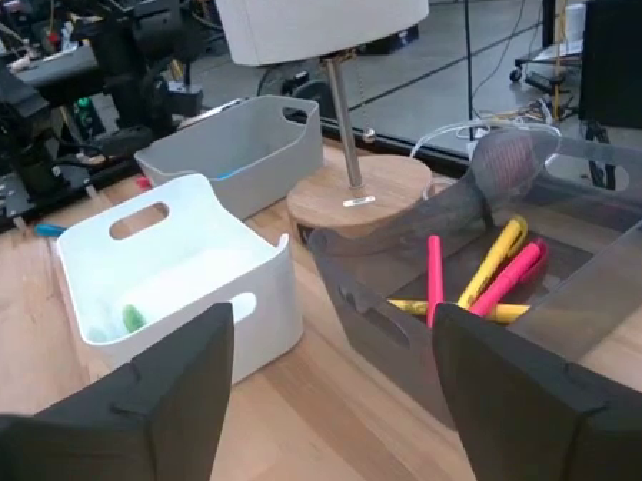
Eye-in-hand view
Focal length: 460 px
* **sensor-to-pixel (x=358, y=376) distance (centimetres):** 29.9
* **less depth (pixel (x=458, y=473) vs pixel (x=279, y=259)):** pixel (x=458, y=473)
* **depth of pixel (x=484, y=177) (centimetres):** 37.7
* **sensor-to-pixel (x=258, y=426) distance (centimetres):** 28.2
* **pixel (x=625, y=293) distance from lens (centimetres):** 27.4
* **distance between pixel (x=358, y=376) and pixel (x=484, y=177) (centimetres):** 19.1
